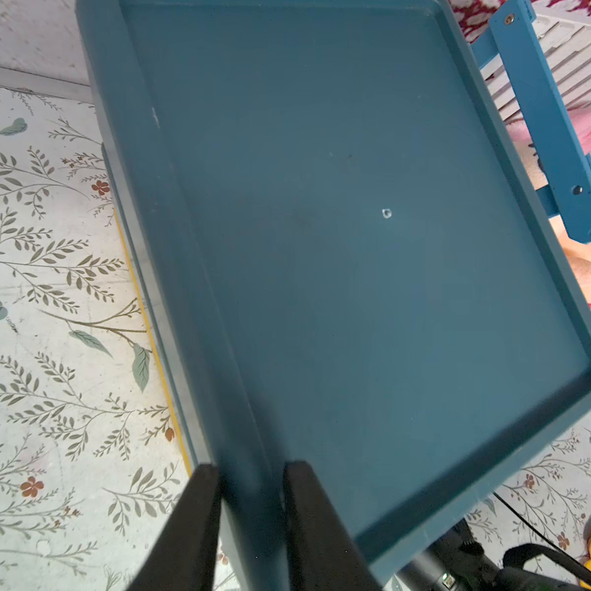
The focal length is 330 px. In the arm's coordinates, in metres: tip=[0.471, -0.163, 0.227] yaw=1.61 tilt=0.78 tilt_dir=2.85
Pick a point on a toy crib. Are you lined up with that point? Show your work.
Toy crib: pixel (580, 62)
Going straight down, the gripper lands at: (261, 480)
Gap right in the image ≈ 0.318 m
Gap up in the image ≈ 0.288 m
Image right, in the arm's axes = (cos(yaw), sin(yaw)) = (cos(1.61), sin(1.61)) = (-0.039, 0.999)
Image up, in the arm's axes = (-sin(yaw), cos(yaw)) = (-0.999, -0.039)
Move = gap right × image right + gap up × image up = 0.318 × (-0.039, 0.999) + 0.288 × (-0.999, -0.039) = (-0.300, 0.306) m
Goal = tip + move = (0.471, -0.163) + (-0.300, 0.306) = (0.171, 0.143) m
Length of the move = √((-0.300)² + 0.306²) = 0.429 m
Lined up (within 0.02 m)? 0.429 ≥ 0.02, so no
